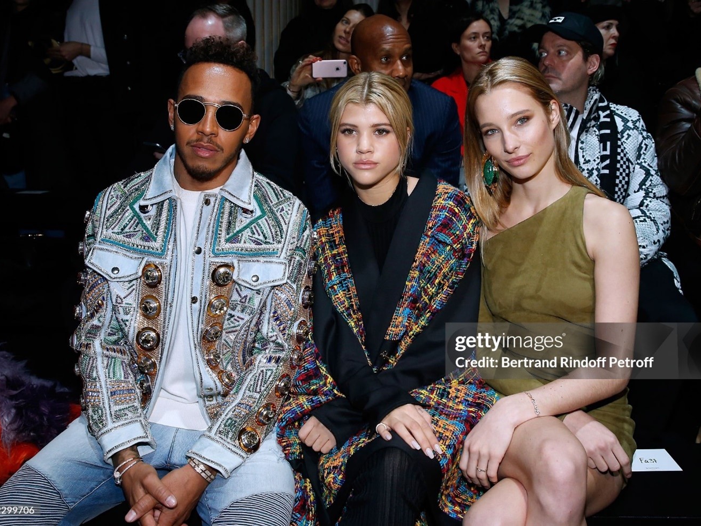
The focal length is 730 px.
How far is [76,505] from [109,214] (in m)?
0.98

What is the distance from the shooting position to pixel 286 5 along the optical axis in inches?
245

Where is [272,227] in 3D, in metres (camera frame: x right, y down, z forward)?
(-0.28, -0.13, 2.59)

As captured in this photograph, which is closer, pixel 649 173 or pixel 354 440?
pixel 354 440

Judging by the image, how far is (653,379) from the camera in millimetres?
3166

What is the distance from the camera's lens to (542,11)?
4.74 metres

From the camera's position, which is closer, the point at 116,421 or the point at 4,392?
the point at 116,421

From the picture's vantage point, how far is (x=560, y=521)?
2.07 m

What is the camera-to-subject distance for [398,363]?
2589 millimetres

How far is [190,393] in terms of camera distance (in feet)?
8.46

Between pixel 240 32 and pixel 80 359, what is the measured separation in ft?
7.27

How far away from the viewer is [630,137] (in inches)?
139

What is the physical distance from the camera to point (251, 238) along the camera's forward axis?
2.57m

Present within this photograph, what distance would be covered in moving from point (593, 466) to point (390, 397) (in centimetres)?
68

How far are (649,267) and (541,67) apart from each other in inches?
45.8

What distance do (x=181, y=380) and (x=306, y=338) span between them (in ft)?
1.53

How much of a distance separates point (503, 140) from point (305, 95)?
216 cm

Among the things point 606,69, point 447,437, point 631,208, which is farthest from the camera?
point 606,69

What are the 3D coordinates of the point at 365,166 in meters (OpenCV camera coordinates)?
(0.06, -0.35, 2.68)

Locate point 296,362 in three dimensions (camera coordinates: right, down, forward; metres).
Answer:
(-0.19, 0.35, 2.55)

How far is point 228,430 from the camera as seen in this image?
236 cm

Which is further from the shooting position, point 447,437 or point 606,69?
point 606,69

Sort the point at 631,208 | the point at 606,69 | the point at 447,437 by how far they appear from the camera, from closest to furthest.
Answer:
the point at 447,437
the point at 631,208
the point at 606,69
